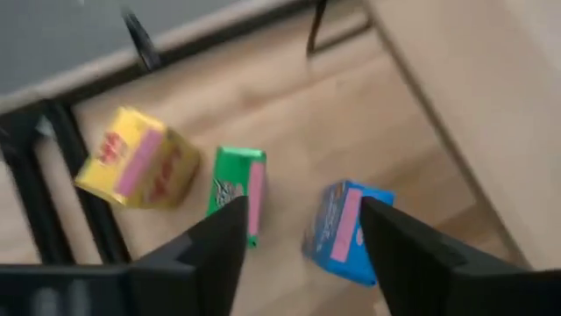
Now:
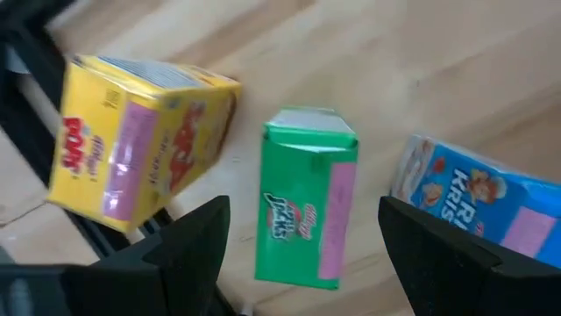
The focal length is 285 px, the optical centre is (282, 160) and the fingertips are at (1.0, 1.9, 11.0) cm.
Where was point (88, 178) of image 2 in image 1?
[111, 167]
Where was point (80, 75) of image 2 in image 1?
[125, 113]
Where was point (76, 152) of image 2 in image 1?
[109, 151]
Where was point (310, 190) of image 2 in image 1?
[240, 175]
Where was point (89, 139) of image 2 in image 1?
[120, 144]
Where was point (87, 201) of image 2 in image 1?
[105, 182]
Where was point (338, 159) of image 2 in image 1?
[255, 159]
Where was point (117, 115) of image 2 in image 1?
[140, 133]
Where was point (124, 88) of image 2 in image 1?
[147, 121]
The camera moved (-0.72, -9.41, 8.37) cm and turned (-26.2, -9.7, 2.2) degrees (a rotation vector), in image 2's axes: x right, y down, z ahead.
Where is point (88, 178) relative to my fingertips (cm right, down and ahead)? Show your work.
Same point in image 1: (111, 167)
Lens distortion: small
Corrected for the turn = (111, 167) rotated by (26.2, 9.7, -2.2) degrees = (158, 40)
Disparity in y = 40 - 178 = -138 px
Pixels from centre = 40 - 160 = -120 px
Depth = (focal length * move down - pixels from centre * move ahead) / disparity = (285 * (-9.41) - (-120) * 8.37) / (-138) = (-2681.85 - (-1004.4)) / (-138) = -1677.45 / (-138) = 12.2 cm
Right of the camera = (x - centre x) * depth / focal length = (88 - 282) * 12.2 / 285 = -8.3 cm
Down from the camera = (y - centre y) * depth / focal length = (178 - 160) * 12.2 / 285 = 0.8 cm
From the fingertips = (right, down, depth) - fingertips = (-8.3, 0.8, 12.2) - (1.0, 1.9, 11.0) = (-9.3, -1.1, 1.2) cm
Is that point where the fingertips would close? no
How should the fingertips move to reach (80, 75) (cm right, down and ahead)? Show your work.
Same point in image 1: (125, 113)
Lens distortion: small
Corrected for the turn = (125, 113) rotated by (26.2, 9.7, -2.2) degrees = (156, -26)
Disparity in y = -26 - 75 = -101 px
Pixels from centre = -26 - 160 = -186 px
Depth = (focal length * move down - pixels from centre * move ahead) / disparity = (285 * (-9.41) - (-186) * 8.37) / (-101) = (-2681.85 - (-1556.82)) / (-101) = -1125.03 / (-101) = 11.1 cm
Right of the camera = (x - centre x) * depth / focal length = (80 - 282) * 11.1 / 285 = -7.9 cm
Down from the camera = (y - centre y) * depth / focal length = (75 - 160) * 11.1 / 285 = -3.3 cm
From the fingertips = (right, down, depth) - fingertips = (-7.9, -3.3, 11.1) - (1.0, 1.9, 11.0) = (-8.9, -5.2, 0.1) cm
Is that point where the fingertips would close? no
